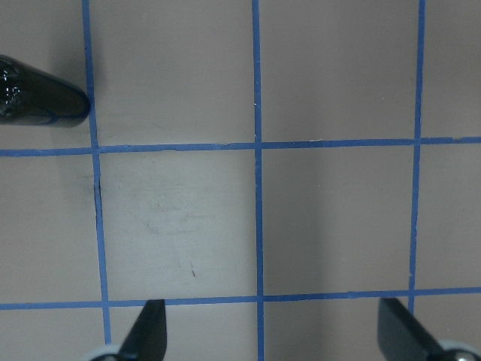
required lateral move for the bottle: left
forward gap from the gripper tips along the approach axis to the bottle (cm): 22
